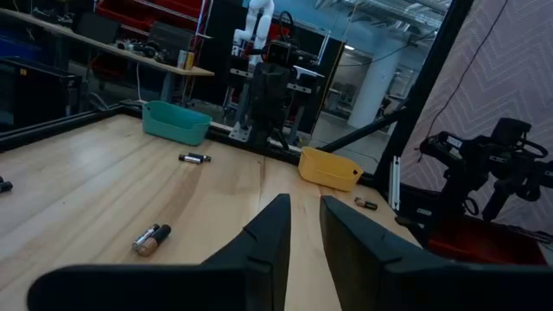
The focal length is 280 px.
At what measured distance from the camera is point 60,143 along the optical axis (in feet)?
1.559

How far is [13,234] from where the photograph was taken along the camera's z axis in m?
0.281

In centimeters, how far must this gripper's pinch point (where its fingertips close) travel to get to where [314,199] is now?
48.9

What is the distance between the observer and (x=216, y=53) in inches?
117.28

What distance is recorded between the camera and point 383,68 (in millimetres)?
3551

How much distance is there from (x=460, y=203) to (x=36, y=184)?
976mm

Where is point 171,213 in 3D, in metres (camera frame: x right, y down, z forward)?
(-0.151, 0.078, 0.394)

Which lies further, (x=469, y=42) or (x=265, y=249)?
(x=469, y=42)

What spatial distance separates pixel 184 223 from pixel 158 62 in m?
2.327

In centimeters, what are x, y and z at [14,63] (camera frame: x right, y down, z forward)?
(-184.6, -66.4, 193.8)

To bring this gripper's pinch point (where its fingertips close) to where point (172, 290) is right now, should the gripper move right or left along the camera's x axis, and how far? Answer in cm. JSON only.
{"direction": "left", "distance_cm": 2.3}

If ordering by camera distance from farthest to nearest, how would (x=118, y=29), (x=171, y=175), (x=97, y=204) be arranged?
(x=118, y=29) > (x=171, y=175) > (x=97, y=204)

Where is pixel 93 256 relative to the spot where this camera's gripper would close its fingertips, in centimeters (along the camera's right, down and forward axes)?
(-20.2, 8.2, 17.8)

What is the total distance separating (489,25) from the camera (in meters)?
0.719

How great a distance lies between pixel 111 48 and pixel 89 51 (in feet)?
2.127

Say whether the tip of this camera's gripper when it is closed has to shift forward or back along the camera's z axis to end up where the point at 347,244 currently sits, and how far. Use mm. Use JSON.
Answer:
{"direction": "back", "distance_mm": 34}

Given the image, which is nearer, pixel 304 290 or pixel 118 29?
pixel 304 290

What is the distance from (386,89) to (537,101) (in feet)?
9.905

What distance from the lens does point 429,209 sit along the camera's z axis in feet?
2.747

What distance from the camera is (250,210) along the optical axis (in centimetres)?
47.1

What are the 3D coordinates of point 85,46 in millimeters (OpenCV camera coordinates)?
(-1924, -1118, 2754)

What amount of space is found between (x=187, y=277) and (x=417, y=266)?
0.148 feet

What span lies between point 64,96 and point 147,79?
0.915 metres

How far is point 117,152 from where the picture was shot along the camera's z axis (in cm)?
51.5

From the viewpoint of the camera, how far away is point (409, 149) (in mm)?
806

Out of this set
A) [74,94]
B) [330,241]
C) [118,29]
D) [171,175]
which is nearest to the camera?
[330,241]

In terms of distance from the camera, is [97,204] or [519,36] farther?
[519,36]
